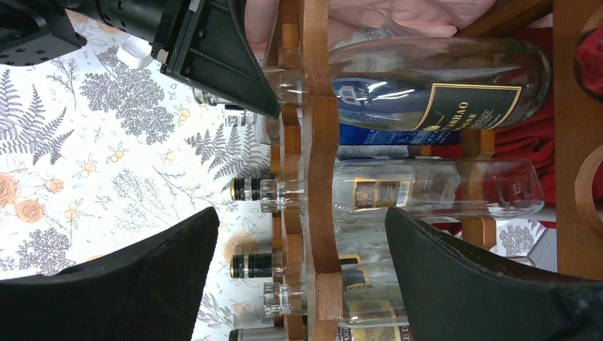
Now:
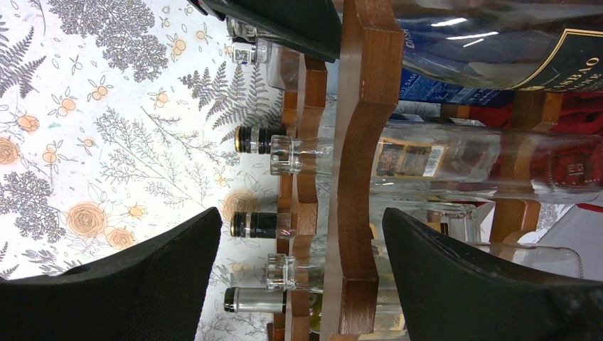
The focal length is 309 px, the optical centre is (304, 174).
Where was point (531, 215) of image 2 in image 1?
[489, 231]
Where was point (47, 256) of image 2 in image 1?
hidden
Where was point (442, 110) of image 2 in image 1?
[409, 150]
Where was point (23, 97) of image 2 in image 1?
[52, 164]
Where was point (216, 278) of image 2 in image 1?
[219, 320]
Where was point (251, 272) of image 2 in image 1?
[252, 312]
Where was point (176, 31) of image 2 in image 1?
[182, 102]
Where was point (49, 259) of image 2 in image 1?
hidden
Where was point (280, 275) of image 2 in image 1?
[277, 303]
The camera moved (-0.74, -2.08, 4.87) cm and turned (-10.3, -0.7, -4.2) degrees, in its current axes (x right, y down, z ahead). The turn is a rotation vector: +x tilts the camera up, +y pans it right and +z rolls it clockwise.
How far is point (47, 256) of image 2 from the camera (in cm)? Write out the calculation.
Match in image 1: hidden, so can't triangulate
Depth ≈ 34.7 cm
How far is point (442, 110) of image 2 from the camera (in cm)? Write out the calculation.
Match in image 1: (409, 150)
Lens distortion: small
Corrected for the turn = (409, 150) rotated by (10.3, 0.7, 4.2) degrees = (420, 101)
Parallax in x = 420 - 442 = -22 px
Pixels from centre = 420 - 304 = 116 px
Depth = (focal length * move right - pixels from centre * move ahead) / parallax = (309 * (-0.74) - 116 * 4.87) / (-22) = (-228.66 - 564.92) / (-22) = -793.58 / (-22) = 36.1 cm
